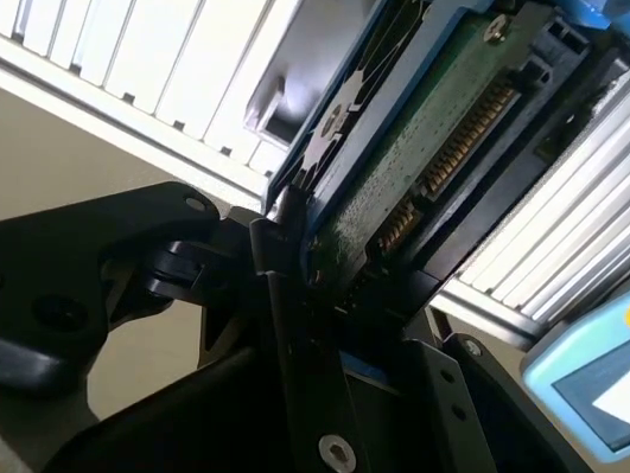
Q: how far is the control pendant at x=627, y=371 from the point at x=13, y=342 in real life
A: Roughly 53.2 cm
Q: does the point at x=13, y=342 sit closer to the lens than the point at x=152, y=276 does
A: Yep
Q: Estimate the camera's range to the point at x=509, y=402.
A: Roughly 10.3 cm
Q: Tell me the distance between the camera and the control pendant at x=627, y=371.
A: Roughly 45.2 cm
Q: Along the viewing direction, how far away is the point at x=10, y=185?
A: Roughly 125.0 cm
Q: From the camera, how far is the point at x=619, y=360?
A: Roughly 44.4 cm
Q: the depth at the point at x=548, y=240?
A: Roughly 41.6 cm
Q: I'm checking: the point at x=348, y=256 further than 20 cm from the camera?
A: Nope
